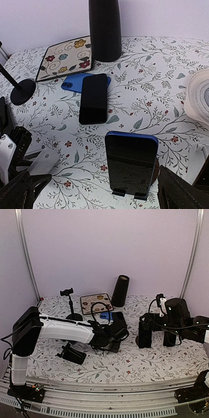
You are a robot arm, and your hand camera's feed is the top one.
Operator: From the jaws, how far left or right is the blue phone at column 70, row 82? Report lengths in centimeters. Round it.
Robot: left 7
Operator: Is the gripper going to be short of the blue phone at column 70, row 82 even after moving 20cm in the direction it points? Yes or no?
Robot: Yes
Operator: The black cylinder at column 105, row 30 — how much sideways and how much up or down to line up? Report lengths in centimeters. Round it.
Robot: right 3, up 11
Operator: I need the approach-axis distance from the fingertips to the black cylinder at column 105, row 30. Report lengths in centimeters. Round it.
Robot: 35
